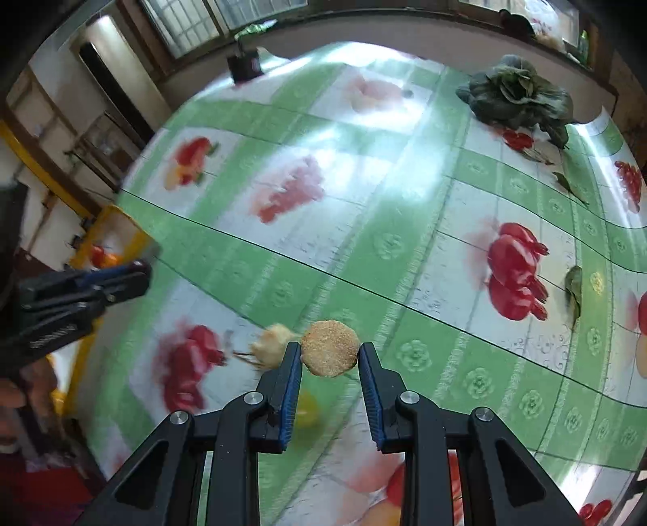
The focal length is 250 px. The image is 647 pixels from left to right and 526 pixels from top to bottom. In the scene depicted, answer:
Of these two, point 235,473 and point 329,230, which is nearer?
point 235,473

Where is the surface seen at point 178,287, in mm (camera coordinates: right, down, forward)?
(-149, 0, 220)

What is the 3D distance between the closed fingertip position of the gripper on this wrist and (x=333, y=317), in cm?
4.6

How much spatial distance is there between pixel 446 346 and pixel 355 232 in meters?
0.11

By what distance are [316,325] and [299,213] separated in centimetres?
12.8

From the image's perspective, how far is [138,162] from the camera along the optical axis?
1.021 ft

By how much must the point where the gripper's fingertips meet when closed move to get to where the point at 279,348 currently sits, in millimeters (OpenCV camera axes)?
(-28, 0, 14)

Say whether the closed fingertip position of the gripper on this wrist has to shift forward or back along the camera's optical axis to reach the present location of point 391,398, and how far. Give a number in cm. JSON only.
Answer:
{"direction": "back", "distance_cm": 5.1}

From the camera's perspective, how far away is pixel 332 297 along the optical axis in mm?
178

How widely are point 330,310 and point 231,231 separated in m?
0.13

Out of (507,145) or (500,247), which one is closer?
(500,247)

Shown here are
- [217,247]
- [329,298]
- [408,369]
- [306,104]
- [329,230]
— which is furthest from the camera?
[306,104]

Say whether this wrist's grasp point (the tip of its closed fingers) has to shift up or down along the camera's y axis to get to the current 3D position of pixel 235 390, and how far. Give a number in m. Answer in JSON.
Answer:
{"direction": "down", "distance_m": 0.040}

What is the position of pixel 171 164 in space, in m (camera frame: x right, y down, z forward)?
(-0.230, -0.183, 0.287)

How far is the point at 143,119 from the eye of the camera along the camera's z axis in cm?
108.6

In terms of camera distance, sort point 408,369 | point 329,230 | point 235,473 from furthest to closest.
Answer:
point 329,230
point 408,369
point 235,473

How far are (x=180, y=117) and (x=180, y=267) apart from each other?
0.31 meters

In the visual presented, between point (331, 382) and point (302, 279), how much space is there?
0.08 meters

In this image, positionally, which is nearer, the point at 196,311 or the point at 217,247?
the point at 196,311

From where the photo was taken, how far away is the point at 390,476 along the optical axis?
0.398ft

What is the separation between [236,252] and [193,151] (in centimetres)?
20.4

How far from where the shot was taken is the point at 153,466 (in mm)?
46

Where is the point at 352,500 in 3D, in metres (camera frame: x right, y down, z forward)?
(0.017, 0.140, 0.119)

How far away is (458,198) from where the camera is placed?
0.19 metres

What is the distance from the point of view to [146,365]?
0.19 meters

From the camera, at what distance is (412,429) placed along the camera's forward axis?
2.60 inches

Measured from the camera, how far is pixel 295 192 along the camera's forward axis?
0.750 feet
